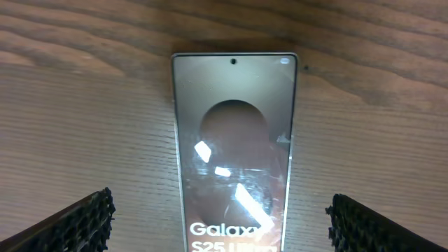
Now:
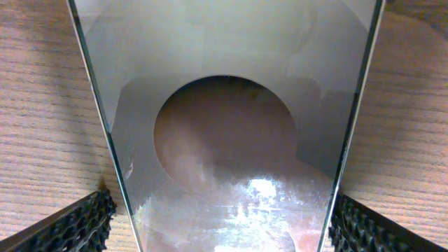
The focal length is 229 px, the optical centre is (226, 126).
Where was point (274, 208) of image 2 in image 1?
[259, 169]
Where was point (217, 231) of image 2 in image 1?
[228, 185]
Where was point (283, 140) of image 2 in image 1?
[261, 130]
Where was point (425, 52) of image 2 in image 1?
[325, 91]
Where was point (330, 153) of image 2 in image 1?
[284, 137]
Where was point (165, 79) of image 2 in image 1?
[208, 101]
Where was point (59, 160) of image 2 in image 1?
[143, 145]
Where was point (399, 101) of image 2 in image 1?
[318, 113]
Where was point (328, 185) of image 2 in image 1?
[285, 155]
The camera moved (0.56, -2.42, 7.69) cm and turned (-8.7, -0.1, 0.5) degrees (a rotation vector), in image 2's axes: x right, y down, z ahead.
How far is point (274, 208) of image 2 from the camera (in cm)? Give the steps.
Match in image 1: (259, 169)
Lens distortion: small
Corrected for the turn = (259, 169) rotated by (8.7, 0.1, -0.5) degrees = (259, 133)
Parallax in y = 133 - 208 = -75 px
Pixels from centre = 133 - 126 = 7 px
Depth = (focal length × move down - pixels from centre × move ahead) / parallax = (229 × (-2.42) - 7 × 7.69) / (-75) = (-554.18 - 53.83) / (-75) = -608.01 / (-75) = 8.1 cm
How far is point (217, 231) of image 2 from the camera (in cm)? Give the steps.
Match in image 1: (228, 185)
Lens distortion: small
Corrected for the turn = (228, 185) rotated by (8.7, 0.1, -0.5) degrees = (229, 149)
Parallax in y = 149 - 231 = -82 px
Pixels from centre = 149 - 126 = 23 px
Depth = (focal length × move down - pixels from centre × move ahead) / parallax = (229 × (-2.42) - 23 × 7.69) / (-82) = (-554.18 - 176.87) / (-82) = -731.05 / (-82) = 8.9 cm
